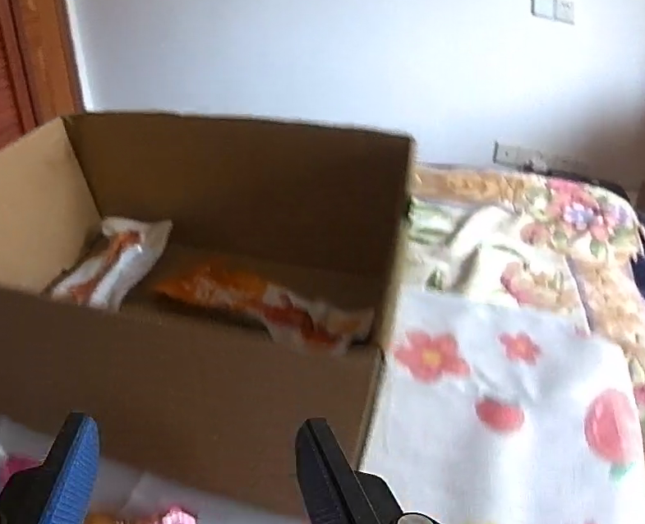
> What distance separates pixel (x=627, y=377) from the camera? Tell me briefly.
About 33.4 cm from the camera.
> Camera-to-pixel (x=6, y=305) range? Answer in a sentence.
That's 19.0 cm.
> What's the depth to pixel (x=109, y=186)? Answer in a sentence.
I'd estimate 42.7 cm.
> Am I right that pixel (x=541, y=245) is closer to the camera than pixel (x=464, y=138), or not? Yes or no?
Yes
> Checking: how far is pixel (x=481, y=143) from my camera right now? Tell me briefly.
Around 190.4 cm.
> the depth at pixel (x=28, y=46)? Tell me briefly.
Roughly 99.0 cm.
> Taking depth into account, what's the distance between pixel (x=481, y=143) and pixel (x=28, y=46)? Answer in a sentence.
That's roughly 160.0 cm.
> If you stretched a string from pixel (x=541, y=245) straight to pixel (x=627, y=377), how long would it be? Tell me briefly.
70.3 cm or so.
